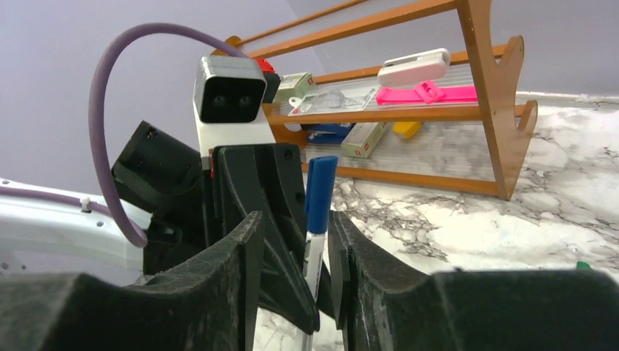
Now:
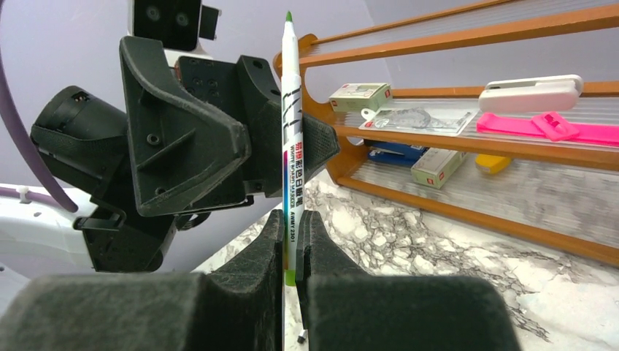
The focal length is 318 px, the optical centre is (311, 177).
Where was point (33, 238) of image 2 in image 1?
moved
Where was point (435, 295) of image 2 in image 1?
on the gripper
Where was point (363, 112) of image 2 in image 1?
[291, 100]
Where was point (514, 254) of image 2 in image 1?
[424, 201]
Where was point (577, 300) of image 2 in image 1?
[468, 226]
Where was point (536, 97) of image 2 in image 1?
[417, 70]
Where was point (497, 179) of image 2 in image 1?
[412, 142]
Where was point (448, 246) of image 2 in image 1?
[376, 205]
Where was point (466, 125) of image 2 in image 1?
[370, 100]
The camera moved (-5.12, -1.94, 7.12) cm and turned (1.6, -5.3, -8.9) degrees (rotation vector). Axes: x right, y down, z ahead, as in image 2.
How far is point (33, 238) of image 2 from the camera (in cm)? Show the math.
In image 1: it moved, so can't triangulate
Depth ≈ 27.4 cm
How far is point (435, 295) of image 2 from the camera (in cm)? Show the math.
In image 1: it moves with the camera, so can't triangulate
Depth ≈ 3.3 cm
